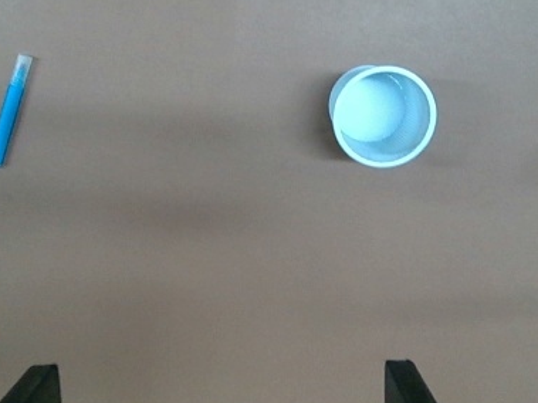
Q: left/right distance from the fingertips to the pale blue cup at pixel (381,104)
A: Right: 13.9 cm.
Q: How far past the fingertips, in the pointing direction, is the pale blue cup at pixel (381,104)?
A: Approx. 41.3 cm.
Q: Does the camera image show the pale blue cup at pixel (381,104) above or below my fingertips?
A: Above.
